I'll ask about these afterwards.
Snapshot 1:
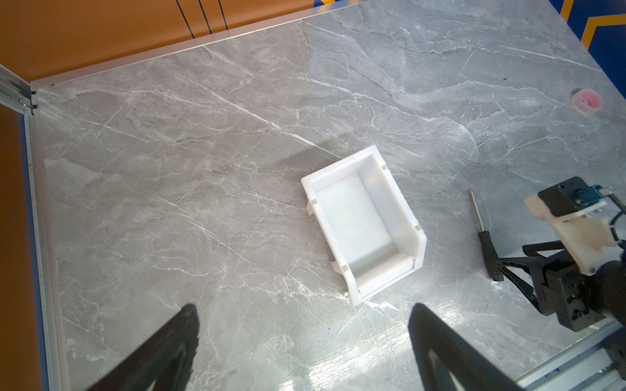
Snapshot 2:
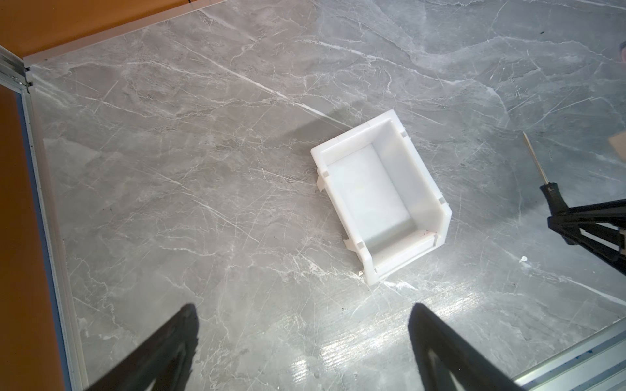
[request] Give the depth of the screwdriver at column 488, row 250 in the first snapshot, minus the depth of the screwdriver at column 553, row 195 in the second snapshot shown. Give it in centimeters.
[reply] 7.6 cm
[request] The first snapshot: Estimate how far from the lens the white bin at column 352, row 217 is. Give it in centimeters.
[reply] 36.7 cm
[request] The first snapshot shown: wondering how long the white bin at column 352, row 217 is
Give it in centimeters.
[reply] 18.2 cm
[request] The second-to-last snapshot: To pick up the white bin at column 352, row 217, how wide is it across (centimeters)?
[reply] 12.2 cm
